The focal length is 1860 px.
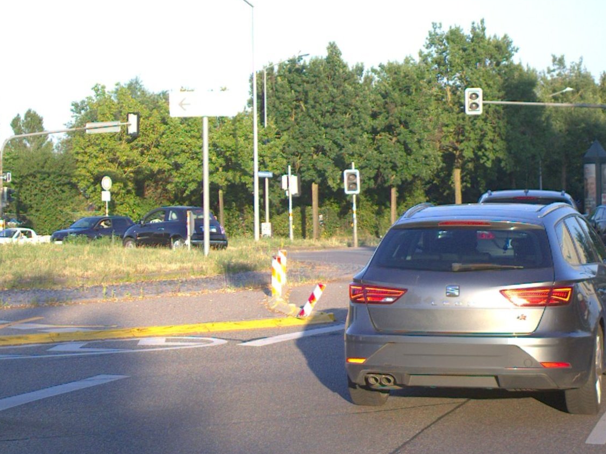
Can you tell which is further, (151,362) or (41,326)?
(41,326)

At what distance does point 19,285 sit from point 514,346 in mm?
14755

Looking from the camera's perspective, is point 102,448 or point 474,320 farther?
point 474,320

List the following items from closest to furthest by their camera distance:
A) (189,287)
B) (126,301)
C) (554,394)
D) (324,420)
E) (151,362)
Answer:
1. (554,394)
2. (324,420)
3. (151,362)
4. (126,301)
5. (189,287)

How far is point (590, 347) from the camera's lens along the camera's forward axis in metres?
11.7

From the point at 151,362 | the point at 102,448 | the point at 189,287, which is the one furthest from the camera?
the point at 189,287

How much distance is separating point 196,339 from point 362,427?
6.37m

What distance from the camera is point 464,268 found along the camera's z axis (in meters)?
11.8

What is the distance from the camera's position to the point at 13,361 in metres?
15.9

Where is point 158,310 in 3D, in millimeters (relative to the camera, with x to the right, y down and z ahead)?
(-1721, 991, 22165)

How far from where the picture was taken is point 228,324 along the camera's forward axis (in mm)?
19339

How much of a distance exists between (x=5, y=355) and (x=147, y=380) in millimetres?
2368

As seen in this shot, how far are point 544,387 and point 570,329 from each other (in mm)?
403

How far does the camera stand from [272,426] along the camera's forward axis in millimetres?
12177

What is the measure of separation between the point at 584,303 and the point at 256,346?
630cm

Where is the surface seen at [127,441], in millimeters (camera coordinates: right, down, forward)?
(-1063, 1290, 11221)

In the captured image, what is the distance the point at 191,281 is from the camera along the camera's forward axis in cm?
2703

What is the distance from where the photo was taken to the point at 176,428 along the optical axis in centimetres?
1184

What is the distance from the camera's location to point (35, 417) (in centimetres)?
1214

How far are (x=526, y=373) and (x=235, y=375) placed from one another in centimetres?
381

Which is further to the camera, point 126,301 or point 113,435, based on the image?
point 126,301

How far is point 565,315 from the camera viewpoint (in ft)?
38.3

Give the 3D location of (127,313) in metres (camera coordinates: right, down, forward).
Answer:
(-2.04, 1.00, 21.50)
